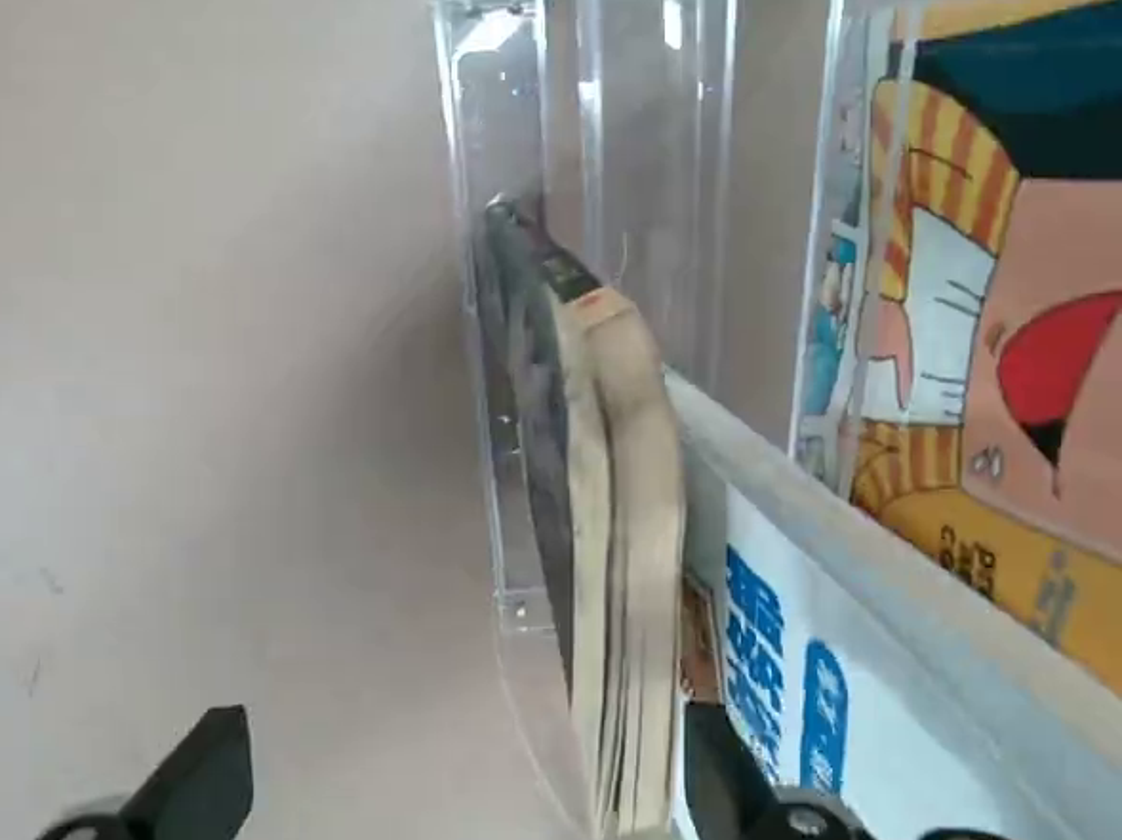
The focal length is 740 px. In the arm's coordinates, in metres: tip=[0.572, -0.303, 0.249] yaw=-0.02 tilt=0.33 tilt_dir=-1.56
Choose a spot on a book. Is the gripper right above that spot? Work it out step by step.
Book: pixel (599, 580)
Spot straight below the gripper: (493, 352)
Offset right in the picture ≈ 0.029 m
Offset up in the picture ≈ 0.014 m, after correcting for the viewing angle (in raw pixels, the point is below the landing spot)
Picture right, in the arm's axes = (cos(yaw), sin(yaw)) = (cos(-0.02), sin(-0.02)) = (1.000, -0.020)
Picture up, in the arm's axes = (-sin(yaw), cos(yaw)) = (0.020, 1.000)
Move = offset right × picture right + offset up × picture up = 0.029 × (1.000, -0.020) + 0.014 × (0.020, 1.000) = (0.029, 0.013) m
Goal = tip + move = (0.572, -0.303) + (0.029, 0.013) = (0.601, -0.290) m
Length of the move = √(0.029² + 0.013²) = 0.032 m
Lined up (within 0.02 m)? 0.032 ≥ 0.02, so no
